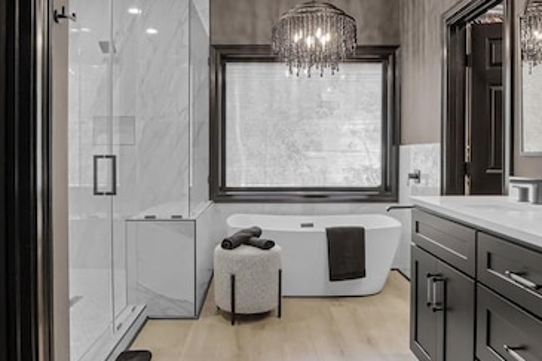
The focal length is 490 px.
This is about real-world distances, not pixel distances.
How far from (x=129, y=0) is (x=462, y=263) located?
2.61m

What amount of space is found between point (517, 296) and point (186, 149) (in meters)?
2.71

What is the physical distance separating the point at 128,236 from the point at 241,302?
88 centimetres

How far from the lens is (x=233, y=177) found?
15.5 ft

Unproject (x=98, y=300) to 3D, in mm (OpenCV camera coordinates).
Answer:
(-966, 669, 2738)

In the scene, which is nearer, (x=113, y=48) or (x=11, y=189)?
(x=11, y=189)

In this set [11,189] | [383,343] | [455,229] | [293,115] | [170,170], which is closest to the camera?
[11,189]

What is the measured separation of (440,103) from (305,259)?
61.1 inches

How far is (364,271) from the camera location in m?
3.80

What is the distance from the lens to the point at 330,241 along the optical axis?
378 centimetres

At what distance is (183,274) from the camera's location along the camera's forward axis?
341cm

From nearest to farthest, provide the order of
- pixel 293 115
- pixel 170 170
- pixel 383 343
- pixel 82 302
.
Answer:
pixel 82 302
pixel 383 343
pixel 170 170
pixel 293 115

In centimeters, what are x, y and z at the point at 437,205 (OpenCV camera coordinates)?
(73, 11, 218)

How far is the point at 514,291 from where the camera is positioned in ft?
5.09

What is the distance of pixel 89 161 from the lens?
253 cm

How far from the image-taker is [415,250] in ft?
8.15

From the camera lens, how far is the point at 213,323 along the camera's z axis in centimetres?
330

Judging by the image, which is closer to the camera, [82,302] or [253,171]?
[82,302]

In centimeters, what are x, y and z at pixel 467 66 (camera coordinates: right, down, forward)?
(138, -81, 347)

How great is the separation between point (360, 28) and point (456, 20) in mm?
1365

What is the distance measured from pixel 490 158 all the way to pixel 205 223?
2.19 metres

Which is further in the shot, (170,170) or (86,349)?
(170,170)

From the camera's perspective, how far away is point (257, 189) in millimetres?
4726
